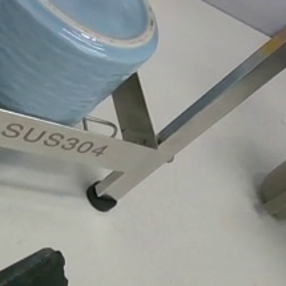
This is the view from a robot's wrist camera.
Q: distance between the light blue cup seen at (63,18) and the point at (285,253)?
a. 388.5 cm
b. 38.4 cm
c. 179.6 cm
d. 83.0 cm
b.
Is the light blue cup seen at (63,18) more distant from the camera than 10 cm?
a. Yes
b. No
a.
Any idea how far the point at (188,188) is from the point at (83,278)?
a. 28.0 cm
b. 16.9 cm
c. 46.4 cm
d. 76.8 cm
b.
